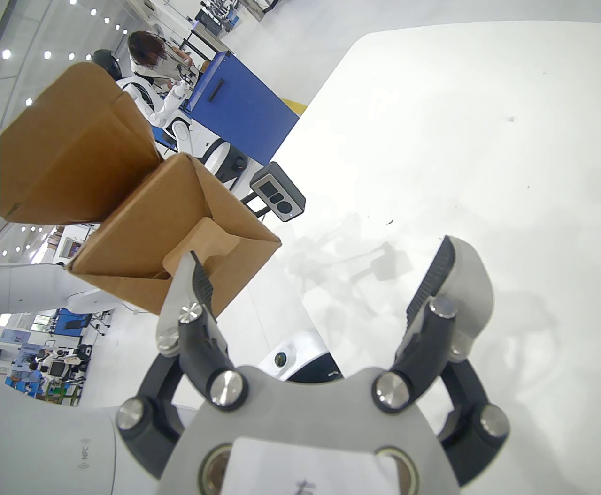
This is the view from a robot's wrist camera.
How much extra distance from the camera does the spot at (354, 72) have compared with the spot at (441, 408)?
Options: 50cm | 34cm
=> 34cm
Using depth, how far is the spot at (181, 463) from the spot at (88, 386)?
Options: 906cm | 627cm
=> 627cm
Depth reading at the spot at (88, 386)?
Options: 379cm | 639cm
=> 379cm
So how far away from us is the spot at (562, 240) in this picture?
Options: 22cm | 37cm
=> 22cm
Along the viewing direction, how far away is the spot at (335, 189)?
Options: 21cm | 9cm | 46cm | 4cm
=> 46cm
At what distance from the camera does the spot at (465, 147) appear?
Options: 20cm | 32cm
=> 32cm
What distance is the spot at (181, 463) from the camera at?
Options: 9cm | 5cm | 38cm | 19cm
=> 5cm
